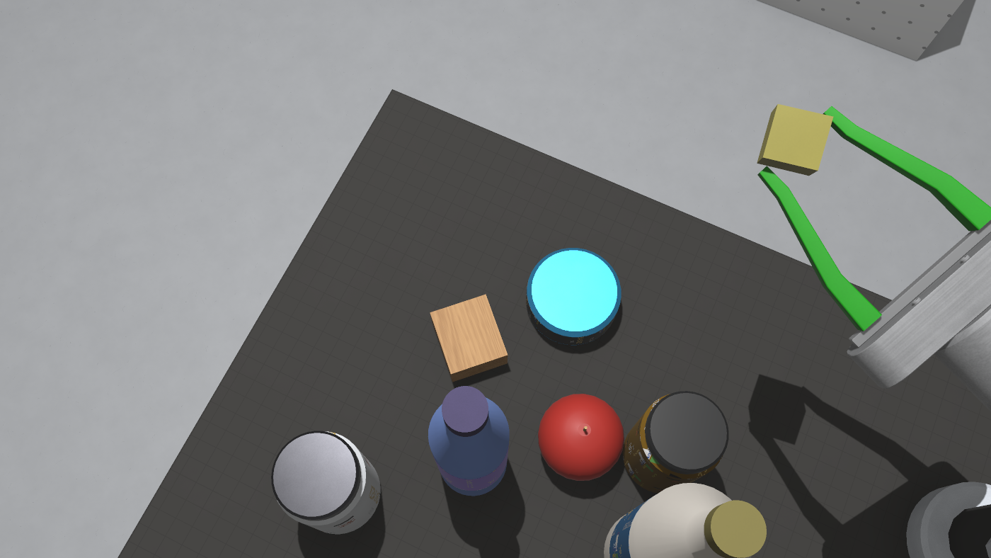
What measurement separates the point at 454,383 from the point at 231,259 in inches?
42.74

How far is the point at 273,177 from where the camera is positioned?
1.844 meters

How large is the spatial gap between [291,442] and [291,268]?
223 millimetres

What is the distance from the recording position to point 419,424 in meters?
0.809

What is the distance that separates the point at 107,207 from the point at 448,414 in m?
1.467

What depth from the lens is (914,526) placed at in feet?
2.504

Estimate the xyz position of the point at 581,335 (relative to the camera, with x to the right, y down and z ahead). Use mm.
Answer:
(76, 50, 803)

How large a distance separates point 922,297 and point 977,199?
0.205ft

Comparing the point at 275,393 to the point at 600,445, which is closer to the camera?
the point at 600,445

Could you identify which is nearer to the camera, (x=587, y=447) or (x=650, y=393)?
(x=587, y=447)

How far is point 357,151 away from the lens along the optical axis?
899 mm

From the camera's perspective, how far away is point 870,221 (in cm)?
181.4

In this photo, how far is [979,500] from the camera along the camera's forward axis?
0.753 metres

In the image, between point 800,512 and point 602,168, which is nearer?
point 800,512

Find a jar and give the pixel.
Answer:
[325, 482]

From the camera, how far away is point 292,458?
67.9cm

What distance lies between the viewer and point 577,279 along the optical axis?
81.8 centimetres

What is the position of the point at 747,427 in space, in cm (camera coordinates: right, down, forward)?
(22.4, 13.2, 80.9)

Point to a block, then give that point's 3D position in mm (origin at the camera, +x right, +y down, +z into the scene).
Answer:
(795, 139), at (168, -78, 509)
